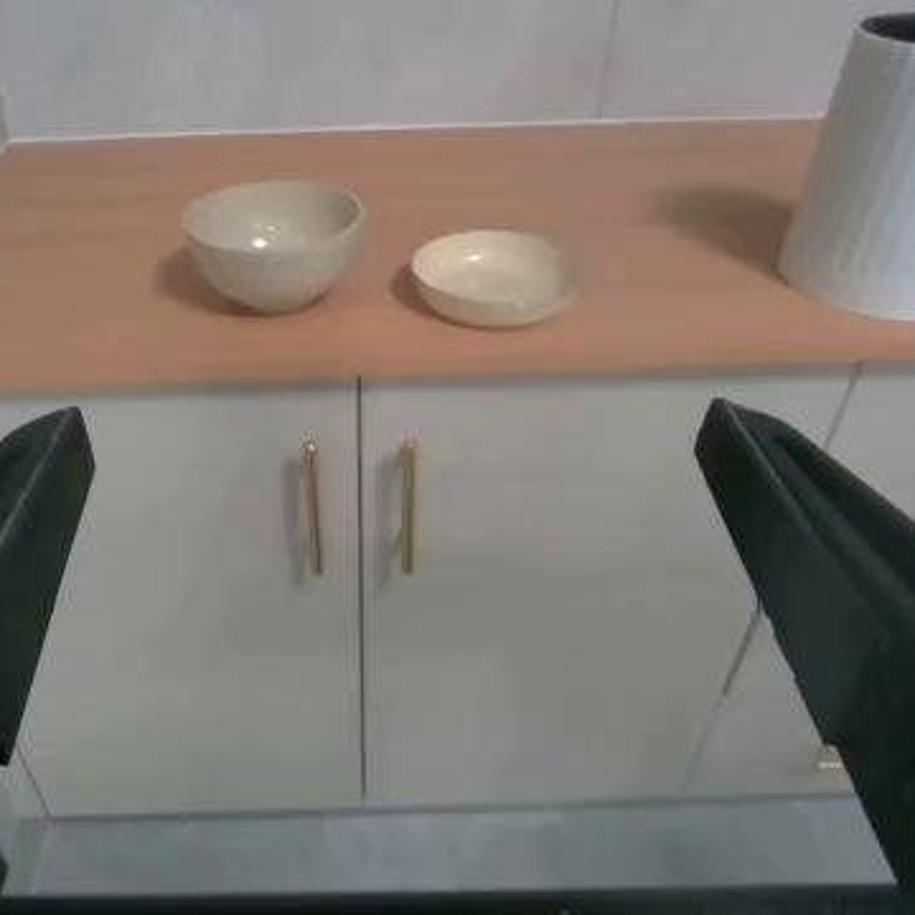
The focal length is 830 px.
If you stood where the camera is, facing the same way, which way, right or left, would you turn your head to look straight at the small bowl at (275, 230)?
Left.
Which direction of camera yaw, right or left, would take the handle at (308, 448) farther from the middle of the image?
Right.
